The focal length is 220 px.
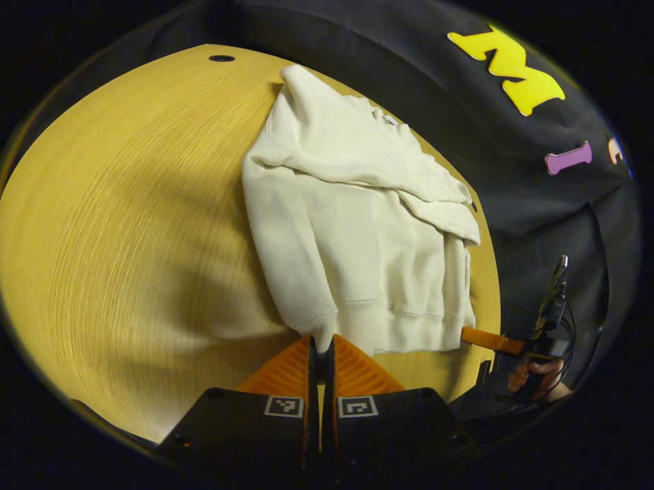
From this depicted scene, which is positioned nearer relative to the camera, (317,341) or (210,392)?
(210,392)

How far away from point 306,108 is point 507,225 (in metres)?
0.736

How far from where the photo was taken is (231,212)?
0.153 m

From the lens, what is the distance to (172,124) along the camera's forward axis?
141 mm

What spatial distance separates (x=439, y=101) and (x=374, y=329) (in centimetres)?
53.4

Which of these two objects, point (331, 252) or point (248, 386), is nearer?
point (248, 386)

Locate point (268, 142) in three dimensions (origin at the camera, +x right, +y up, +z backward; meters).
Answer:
(-0.053, 0.105, -0.172)

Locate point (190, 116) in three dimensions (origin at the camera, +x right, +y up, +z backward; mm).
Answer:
(-140, 153, -153)

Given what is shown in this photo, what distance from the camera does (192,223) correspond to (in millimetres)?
135

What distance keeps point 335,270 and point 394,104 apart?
1.538ft

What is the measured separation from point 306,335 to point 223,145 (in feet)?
0.636

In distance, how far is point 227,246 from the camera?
144mm

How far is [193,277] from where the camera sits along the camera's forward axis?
0.125 m

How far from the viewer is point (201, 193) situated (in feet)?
0.474

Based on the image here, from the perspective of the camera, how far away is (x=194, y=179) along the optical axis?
144 mm

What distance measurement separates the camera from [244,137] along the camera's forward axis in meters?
0.179

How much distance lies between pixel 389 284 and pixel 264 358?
0.436ft

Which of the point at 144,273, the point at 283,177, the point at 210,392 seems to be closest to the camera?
the point at 210,392

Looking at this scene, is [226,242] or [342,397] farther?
[226,242]

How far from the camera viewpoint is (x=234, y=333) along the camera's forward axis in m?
0.126

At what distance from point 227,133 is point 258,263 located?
0.149 metres

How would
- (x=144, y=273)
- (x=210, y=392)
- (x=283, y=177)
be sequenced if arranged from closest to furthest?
1. (x=210, y=392)
2. (x=144, y=273)
3. (x=283, y=177)

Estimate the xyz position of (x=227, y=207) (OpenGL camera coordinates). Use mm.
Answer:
(-76, 33, -152)
